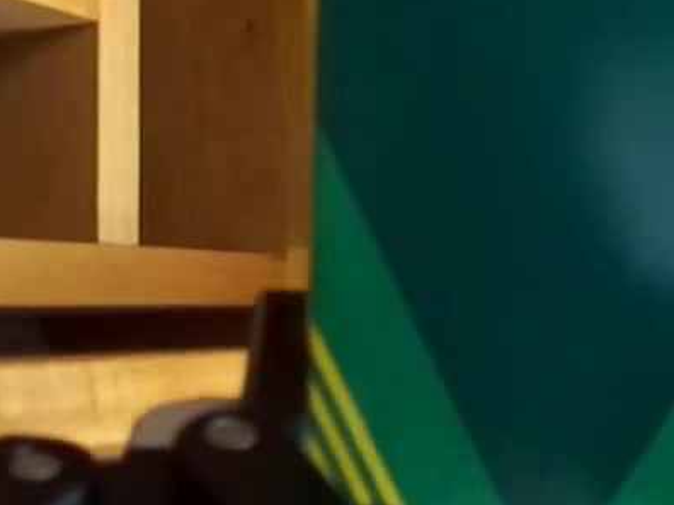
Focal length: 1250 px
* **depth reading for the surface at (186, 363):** 11.7in
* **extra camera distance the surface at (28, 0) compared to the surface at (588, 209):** 8.3in
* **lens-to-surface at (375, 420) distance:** 5.4in
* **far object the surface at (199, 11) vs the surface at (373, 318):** The surface at (199, 11)
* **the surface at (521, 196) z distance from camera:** 5.1in
